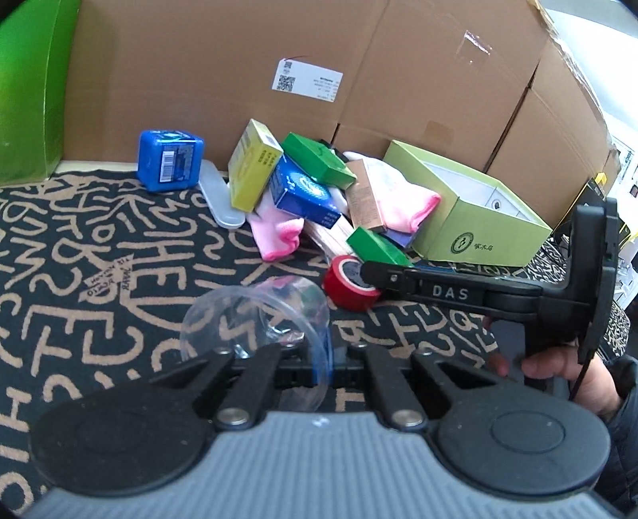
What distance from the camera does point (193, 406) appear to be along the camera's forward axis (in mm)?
61

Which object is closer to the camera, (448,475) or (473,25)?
(448,475)

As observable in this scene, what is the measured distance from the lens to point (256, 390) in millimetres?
72

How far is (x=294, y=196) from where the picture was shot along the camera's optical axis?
223 mm

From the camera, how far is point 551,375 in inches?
5.30

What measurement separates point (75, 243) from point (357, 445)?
0.791 feet

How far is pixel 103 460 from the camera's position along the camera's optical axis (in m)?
0.035

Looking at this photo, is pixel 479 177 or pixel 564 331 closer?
pixel 564 331

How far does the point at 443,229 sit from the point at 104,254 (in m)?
0.328

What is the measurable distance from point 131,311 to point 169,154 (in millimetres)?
161

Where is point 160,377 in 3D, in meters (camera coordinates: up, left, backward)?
(-0.034, 0.046, -0.073)

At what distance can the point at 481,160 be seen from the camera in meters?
0.491

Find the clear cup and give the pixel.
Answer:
[255,319]

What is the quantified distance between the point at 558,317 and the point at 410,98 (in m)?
0.351

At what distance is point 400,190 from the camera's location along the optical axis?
1.105 ft

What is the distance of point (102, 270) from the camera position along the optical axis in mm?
171

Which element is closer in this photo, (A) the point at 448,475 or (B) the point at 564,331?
(A) the point at 448,475

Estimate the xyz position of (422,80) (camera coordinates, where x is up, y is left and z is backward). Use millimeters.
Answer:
(253, -143, -344)
